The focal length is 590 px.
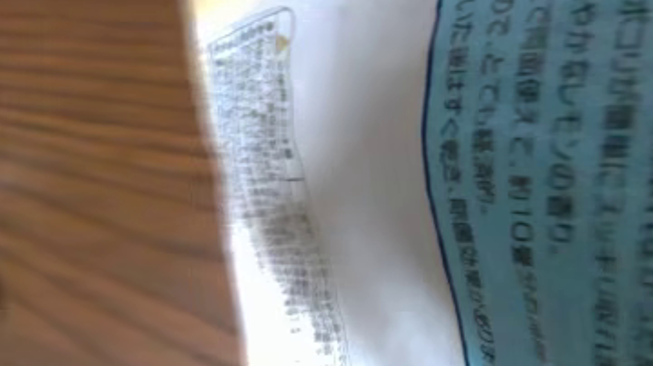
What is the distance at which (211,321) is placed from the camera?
189 mm

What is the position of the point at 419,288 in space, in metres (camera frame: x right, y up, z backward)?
(0.026, -0.030, -0.165)

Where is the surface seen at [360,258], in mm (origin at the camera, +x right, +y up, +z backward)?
(10, -23, -174)

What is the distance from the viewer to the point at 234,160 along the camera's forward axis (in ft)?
0.596

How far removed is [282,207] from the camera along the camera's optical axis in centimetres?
18.2

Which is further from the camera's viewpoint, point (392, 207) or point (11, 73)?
point (11, 73)

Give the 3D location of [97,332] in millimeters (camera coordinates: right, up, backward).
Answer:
(-87, -57, -215)

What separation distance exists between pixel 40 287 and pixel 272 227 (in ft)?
0.362

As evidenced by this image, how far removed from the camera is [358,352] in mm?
177

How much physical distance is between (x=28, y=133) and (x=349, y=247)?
0.134 metres

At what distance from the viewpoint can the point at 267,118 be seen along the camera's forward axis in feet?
0.595

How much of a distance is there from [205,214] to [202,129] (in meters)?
0.027

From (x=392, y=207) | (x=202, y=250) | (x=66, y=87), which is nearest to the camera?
(x=392, y=207)

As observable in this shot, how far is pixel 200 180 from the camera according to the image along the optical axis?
0.185 m

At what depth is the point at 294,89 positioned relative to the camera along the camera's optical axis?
0.588 feet

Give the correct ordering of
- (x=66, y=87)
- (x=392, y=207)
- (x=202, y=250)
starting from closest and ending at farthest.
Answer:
1. (x=392, y=207)
2. (x=202, y=250)
3. (x=66, y=87)

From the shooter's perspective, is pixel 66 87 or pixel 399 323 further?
pixel 66 87

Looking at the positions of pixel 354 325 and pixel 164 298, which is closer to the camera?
pixel 354 325

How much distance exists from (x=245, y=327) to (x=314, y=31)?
93 millimetres

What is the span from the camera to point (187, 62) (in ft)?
0.602

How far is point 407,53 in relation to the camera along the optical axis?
0.529 feet

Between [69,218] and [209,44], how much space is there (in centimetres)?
8.9

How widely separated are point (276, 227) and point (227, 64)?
5.2 centimetres
